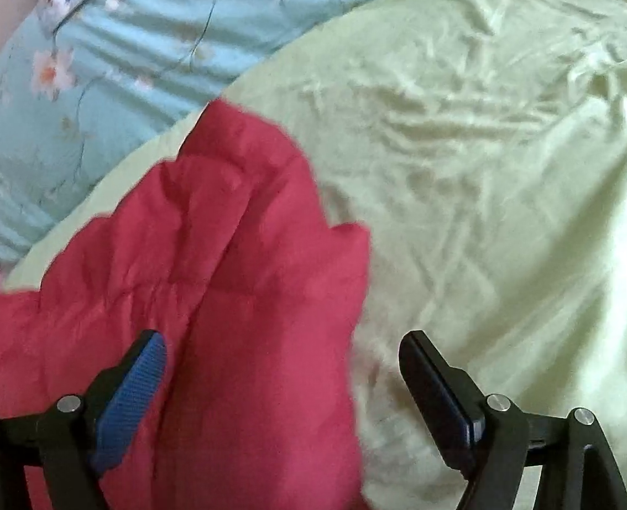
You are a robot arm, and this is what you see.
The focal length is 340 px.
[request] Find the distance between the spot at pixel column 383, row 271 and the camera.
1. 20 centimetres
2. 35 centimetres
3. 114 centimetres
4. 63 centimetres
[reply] 1
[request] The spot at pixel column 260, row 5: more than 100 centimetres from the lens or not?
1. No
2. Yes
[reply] 1
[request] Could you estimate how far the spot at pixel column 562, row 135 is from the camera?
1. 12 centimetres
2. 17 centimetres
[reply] 2
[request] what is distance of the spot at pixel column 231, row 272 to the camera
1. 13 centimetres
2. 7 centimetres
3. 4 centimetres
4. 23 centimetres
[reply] 1
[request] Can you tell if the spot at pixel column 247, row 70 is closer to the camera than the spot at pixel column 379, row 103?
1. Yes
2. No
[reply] 2
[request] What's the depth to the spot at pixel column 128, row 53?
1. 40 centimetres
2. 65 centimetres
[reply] 1
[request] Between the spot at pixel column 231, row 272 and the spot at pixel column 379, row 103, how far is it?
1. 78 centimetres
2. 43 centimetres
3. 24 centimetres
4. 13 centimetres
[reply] 3
